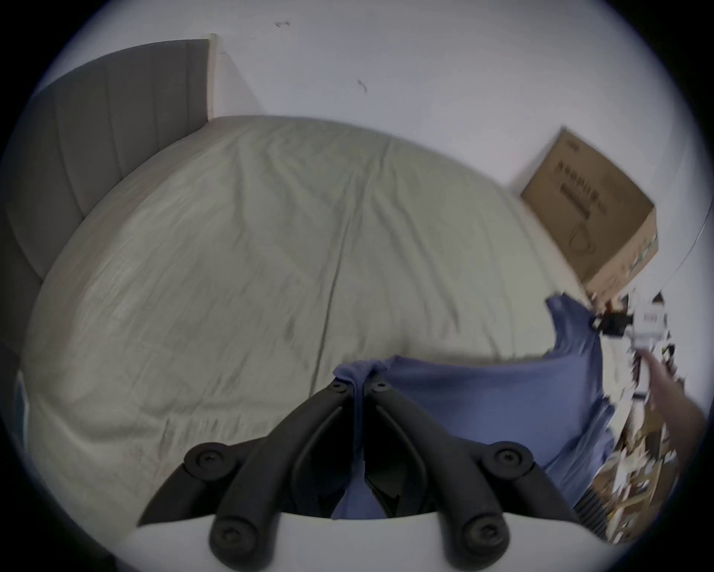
[request] how about the spot at pixel (389, 185), is it farther than 70 centimetres from the camera
[reply] no
[request] I'm trying to figure out if the spot at pixel (247, 252) or the spot at pixel (235, 378) is closer to the camera. Which?
[reply] the spot at pixel (235, 378)
[request] From this vantage point, how far off is the spot at pixel (429, 198)? A rough figure will do. Don't use digits.
[reply] forty-one centimetres
[request] hey which is further back, the spot at pixel (283, 284) or the spot at pixel (483, 169)
[reply] the spot at pixel (483, 169)
[request] How far does the spot at pixel (242, 297) lie from the point of view of this shot? A rough figure will do. Don't use digits.
[reply] nineteen centimetres
[request] Q: distance between the spot at pixel (247, 252) and the spot at pixel (483, 169)? A rough figure will do. Don't use digits.
[reply] one hundred five centimetres
[request] Taking depth into account, what's the distance between the spot at pixel (242, 297) and the spot at pixel (283, 284)? A rough figure will do. Don't use digits.
[reply] four centimetres
